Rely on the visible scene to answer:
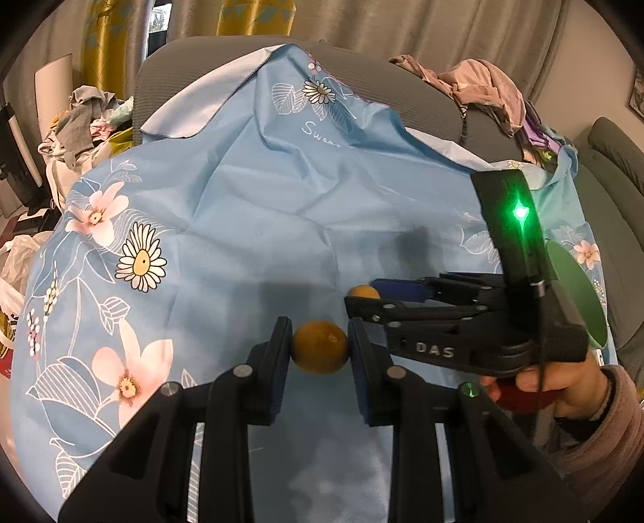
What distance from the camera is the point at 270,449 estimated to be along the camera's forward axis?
0.405ft

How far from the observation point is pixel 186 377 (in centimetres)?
13.7

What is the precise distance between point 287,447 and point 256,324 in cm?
9.3

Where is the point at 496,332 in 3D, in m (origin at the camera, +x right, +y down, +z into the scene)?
(0.083, 0.033, 0.093)

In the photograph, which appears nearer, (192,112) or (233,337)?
(233,337)

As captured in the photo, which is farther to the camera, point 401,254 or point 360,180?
point 360,180

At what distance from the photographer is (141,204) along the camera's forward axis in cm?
19.4

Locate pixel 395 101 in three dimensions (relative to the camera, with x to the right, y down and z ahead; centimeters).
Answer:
(15.3, -34.0, 42.2)

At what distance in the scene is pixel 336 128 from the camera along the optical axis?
42.5cm

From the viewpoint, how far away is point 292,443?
0.422 feet

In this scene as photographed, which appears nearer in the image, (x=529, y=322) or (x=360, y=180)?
(x=529, y=322)

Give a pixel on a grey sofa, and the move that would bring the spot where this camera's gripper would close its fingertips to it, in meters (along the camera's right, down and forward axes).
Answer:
[427, 101], offset (0.242, -0.410, 0.312)

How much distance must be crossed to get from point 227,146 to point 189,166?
0.079 m

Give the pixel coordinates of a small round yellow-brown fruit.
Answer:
(320, 353)

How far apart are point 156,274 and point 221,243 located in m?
0.066

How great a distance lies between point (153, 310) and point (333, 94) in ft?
1.362

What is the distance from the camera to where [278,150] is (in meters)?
0.340

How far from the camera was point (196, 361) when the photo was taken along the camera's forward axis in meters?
0.146

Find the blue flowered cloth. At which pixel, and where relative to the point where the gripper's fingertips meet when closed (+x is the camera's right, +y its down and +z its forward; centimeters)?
(250,209), offset (-6.7, -8.5, 8.9)

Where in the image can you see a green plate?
(576, 298)

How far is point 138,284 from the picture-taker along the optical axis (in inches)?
6.41
